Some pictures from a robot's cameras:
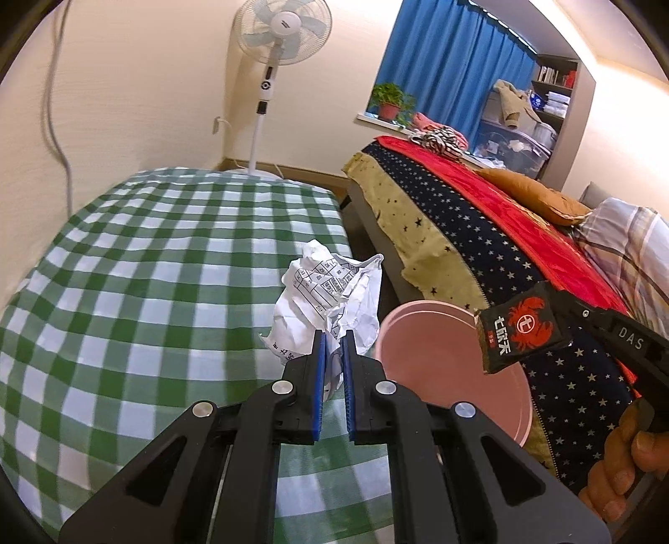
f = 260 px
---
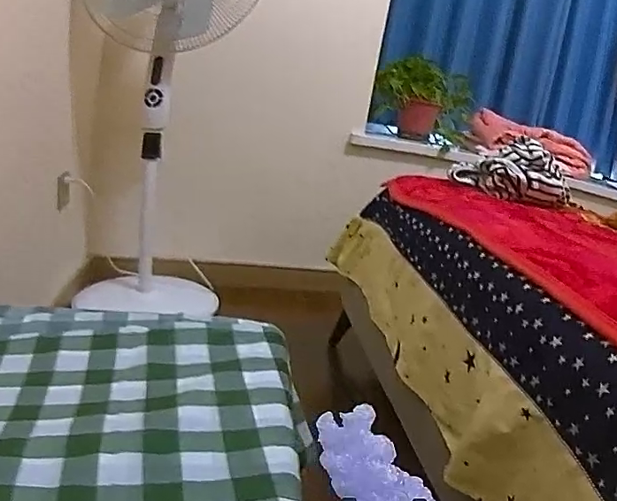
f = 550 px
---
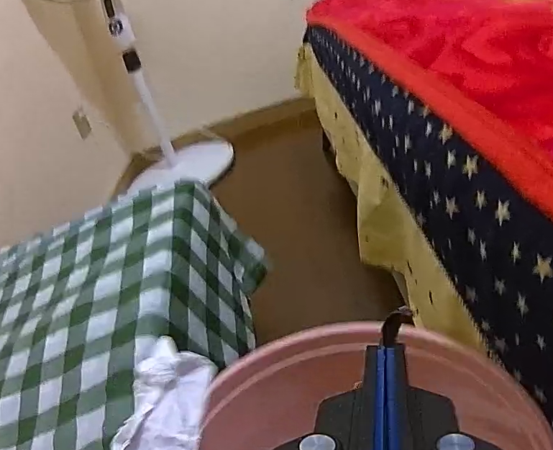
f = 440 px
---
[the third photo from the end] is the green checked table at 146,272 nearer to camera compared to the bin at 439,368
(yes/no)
yes
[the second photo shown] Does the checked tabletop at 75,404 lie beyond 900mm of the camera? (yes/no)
no
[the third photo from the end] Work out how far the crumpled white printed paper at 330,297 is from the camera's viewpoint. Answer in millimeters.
The z-distance from the camera to the crumpled white printed paper at 330,297 is 138mm.
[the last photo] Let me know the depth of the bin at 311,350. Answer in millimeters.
The bin at 311,350 lies at roughly 308mm from the camera.
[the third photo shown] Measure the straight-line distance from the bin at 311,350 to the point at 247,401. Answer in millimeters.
Going straight from the bin at 311,350 to the point at 247,401 covers 61mm.
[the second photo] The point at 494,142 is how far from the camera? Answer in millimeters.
The range from the camera to the point at 494,142 is 1788mm.
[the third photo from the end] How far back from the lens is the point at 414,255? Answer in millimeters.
The estimated depth of the point at 414,255 from the camera is 567mm.
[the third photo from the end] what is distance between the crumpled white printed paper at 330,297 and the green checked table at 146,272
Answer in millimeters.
Straight-line distance, the crumpled white printed paper at 330,297 to the green checked table at 146,272: 241mm.
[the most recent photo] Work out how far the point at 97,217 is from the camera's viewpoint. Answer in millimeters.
In camera coordinates, the point at 97,217 has a depth of 574mm.
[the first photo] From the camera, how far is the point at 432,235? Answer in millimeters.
The estimated depth of the point at 432,235 from the camera is 538mm.
